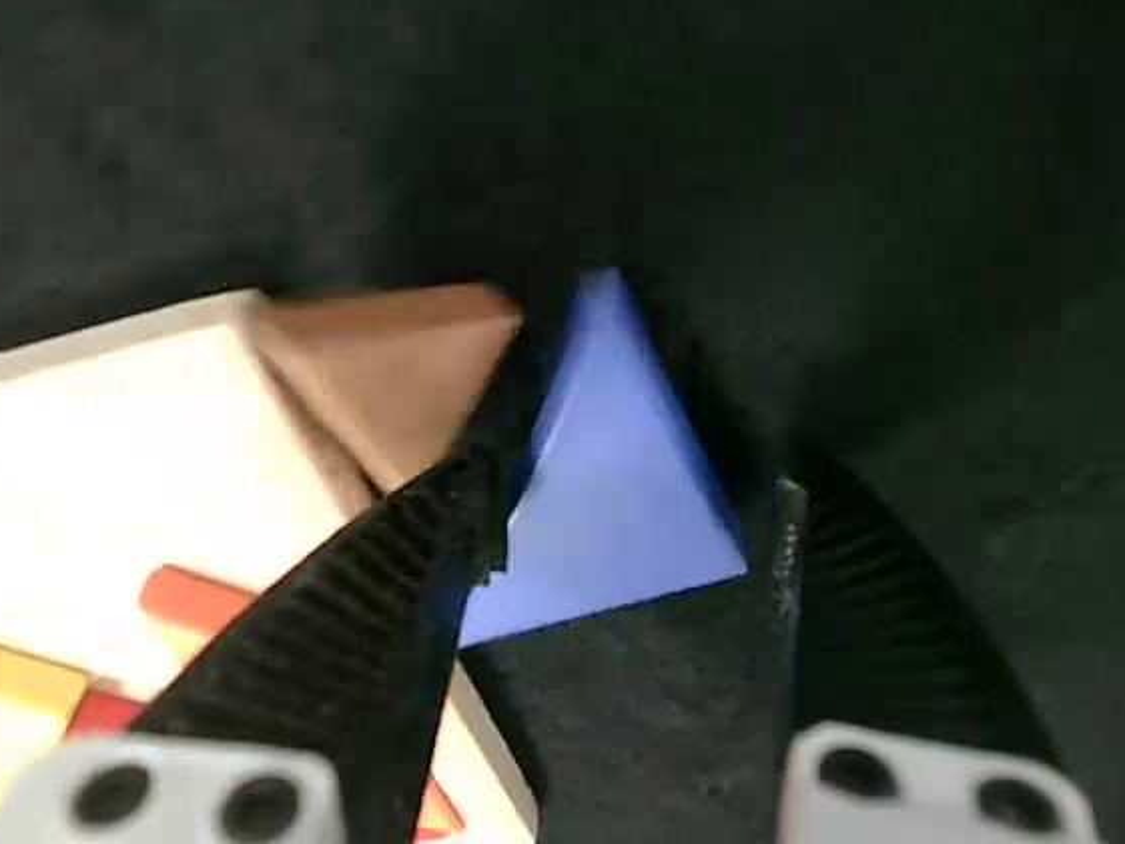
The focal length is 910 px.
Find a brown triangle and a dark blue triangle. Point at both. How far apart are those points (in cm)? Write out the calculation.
Brown triangle: pixel (390, 373), depth: about 10.8 cm
Dark blue triangle: pixel (610, 454), depth: about 11.9 cm
Difference in the image plane: about 2.9 cm
Depth difference = 11.9 - 10.8 = 1.1 cm
Total distance = sqrt(difference in the image plane^2 + depth difference^2) = sqrt(2.9^2 + 1.1^2) = 3.1 cm
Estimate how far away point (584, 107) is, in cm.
10.1
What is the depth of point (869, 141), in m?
0.104
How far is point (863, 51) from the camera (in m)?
0.099
